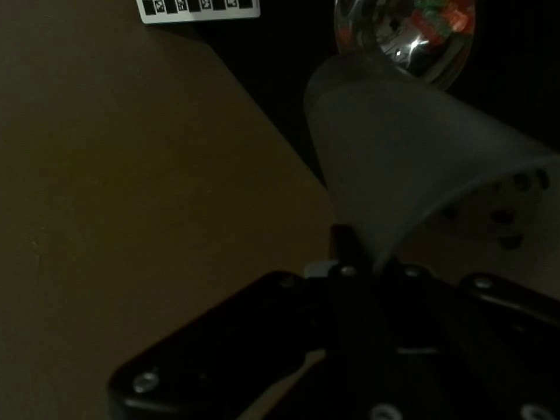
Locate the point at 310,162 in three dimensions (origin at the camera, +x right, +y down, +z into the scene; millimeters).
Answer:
(39, -62, 556)

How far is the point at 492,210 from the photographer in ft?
0.649

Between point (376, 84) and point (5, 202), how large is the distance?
0.389 m

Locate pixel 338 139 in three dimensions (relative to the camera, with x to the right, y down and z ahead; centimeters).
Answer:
(2.6, -3.1, 18.9)

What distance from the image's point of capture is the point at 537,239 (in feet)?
0.603

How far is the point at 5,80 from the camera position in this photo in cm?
48.6

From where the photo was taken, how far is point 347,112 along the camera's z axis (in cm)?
19.2

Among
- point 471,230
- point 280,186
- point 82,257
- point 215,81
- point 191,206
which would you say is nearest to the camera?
point 471,230

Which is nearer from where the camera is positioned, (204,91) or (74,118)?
(74,118)

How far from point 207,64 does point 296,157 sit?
189 mm

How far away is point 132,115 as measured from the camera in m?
0.528

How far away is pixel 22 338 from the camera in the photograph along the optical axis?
1.215 ft

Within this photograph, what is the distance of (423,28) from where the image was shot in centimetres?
34.0

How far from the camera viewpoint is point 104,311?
408 mm

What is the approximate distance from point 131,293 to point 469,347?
391mm

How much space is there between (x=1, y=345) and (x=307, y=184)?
14.35 inches

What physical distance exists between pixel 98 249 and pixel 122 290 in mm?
50

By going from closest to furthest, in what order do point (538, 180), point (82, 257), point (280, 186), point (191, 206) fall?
point (538, 180) < point (82, 257) < point (191, 206) < point (280, 186)

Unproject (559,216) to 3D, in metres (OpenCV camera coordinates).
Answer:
(0.113, 0.002, 0.175)

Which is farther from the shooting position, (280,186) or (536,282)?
(280,186)

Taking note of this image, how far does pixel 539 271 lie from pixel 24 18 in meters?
0.621

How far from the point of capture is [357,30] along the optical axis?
13.43 inches

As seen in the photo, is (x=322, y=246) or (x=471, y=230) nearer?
(x=471, y=230)
